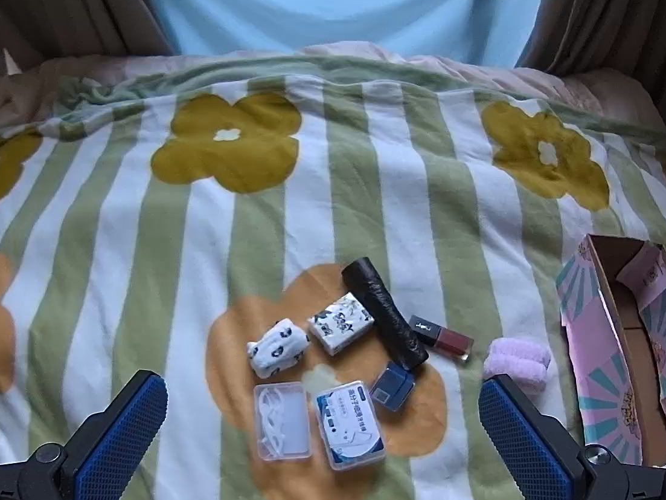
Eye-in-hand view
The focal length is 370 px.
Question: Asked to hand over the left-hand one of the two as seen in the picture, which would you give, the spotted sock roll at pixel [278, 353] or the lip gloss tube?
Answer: The spotted sock roll

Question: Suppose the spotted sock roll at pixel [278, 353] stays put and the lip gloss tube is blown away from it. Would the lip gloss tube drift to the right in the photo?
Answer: Yes

